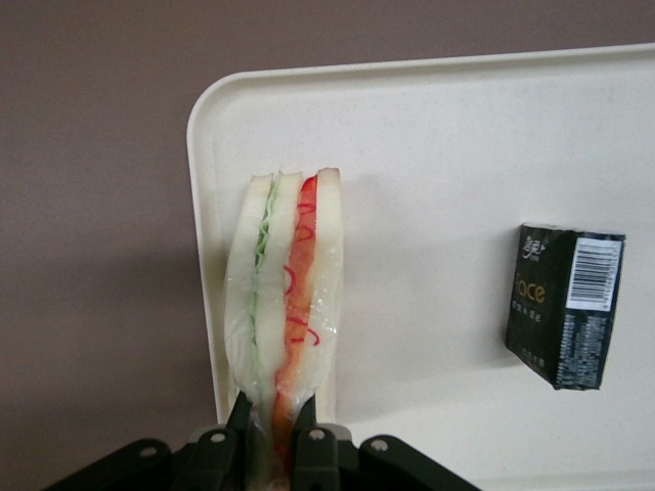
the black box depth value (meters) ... 0.177
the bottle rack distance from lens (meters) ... can't see any bottle rack
